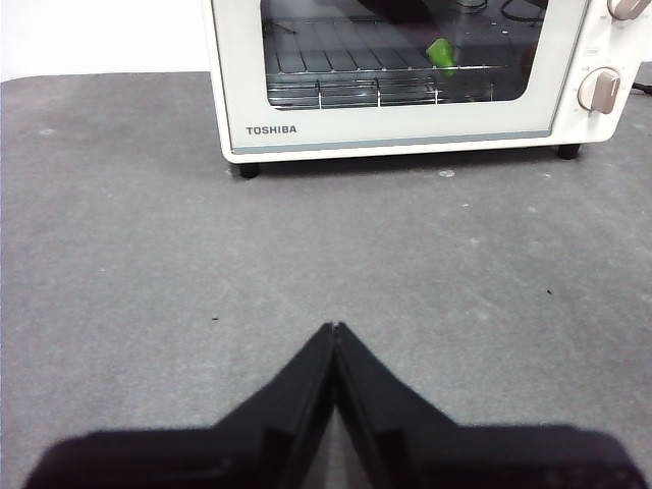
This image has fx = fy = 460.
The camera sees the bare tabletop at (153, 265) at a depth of 0.328 m.
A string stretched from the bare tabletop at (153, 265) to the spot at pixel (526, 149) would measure 0.381 m.
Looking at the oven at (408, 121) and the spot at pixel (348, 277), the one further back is the oven at (408, 121).
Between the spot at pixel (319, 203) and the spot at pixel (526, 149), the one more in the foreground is the spot at pixel (319, 203).
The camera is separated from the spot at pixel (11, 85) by 0.642 m.
